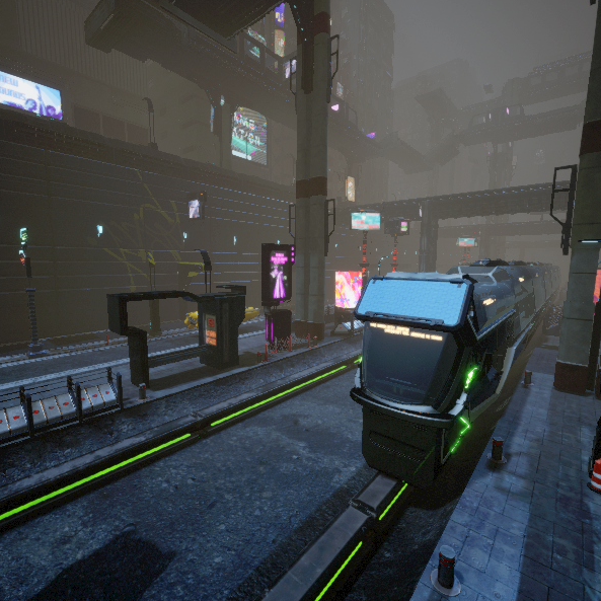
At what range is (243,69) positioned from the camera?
1272 inches

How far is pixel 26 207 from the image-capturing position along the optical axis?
20136mm

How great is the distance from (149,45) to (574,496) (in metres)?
38.1

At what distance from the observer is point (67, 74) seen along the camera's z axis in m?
33.7

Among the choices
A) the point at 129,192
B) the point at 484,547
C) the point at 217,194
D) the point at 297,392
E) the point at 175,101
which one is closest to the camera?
the point at 484,547

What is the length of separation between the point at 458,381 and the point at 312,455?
548 centimetres

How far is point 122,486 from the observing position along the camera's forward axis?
8.88 meters

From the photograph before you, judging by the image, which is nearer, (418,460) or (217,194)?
(418,460)

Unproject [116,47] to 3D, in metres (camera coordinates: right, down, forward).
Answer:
(-15.79, -21.69, 28.05)

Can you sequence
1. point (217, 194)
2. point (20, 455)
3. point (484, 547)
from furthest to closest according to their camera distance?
point (217, 194) > point (20, 455) > point (484, 547)

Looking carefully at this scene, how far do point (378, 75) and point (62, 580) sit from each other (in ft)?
281

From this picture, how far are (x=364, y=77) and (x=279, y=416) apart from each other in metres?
73.5

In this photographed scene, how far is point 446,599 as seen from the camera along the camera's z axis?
16.1 feet

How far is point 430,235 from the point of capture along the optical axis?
122 ft

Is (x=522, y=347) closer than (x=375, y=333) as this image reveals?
No

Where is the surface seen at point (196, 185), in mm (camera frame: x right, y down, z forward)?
(-9123, -10011, 28523)

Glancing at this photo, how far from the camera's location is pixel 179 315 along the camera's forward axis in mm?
28170

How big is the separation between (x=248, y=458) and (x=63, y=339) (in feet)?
57.8

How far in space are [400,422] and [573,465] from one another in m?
4.71

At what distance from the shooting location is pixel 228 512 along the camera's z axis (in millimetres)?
8005

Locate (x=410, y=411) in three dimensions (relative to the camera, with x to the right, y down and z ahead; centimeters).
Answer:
(249, 251, 726)

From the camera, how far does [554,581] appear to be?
17.0 feet

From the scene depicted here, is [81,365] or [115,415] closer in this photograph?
[115,415]
